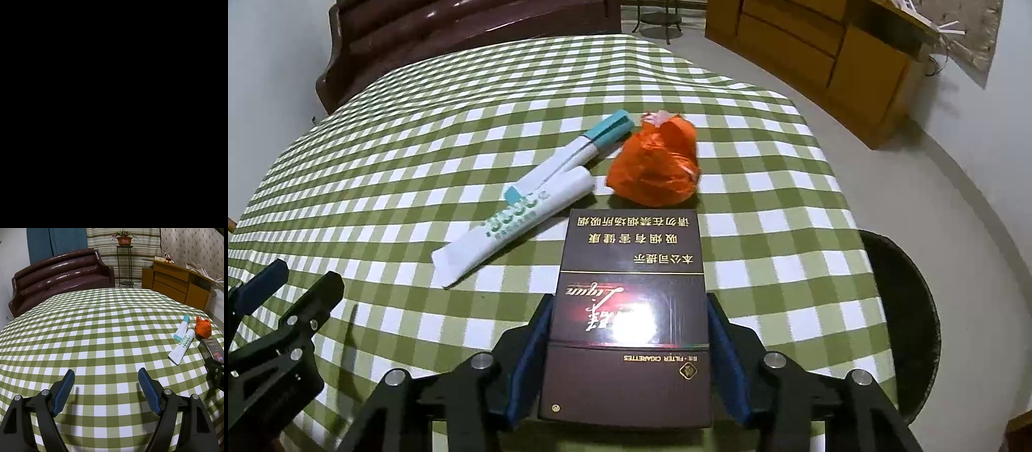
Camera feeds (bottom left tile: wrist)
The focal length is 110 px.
Operator: For the dark red sofa @ (59, 277) and the wooden cabinet @ (178, 283), whose distance to the camera is larger?
Robot: The more distant is the dark red sofa.
Operator: Estimate the distance between the camera and point (155, 278). Round it.
Robot: Estimated at 150 centimeters.
Operator: How far is point (183, 297) from where the picture was taken? Round it.
Robot: Around 121 centimeters.
Operator: Is the distance from the camera to point (41, 381) greater than the distance to point (101, 314)? (Y/N)
Robot: N
Operator: how far away is point (58, 340) from the camera in this shot
Round it.
Robot: 19 centimeters or so.
Operator: Work out how far point (111, 344) is from the camera's viewpoint. Round it.
Robot: About 18 centimeters from the camera.
Operator: Range to point (112, 377)? Round it.
Robot: I'd estimate 14 centimeters.
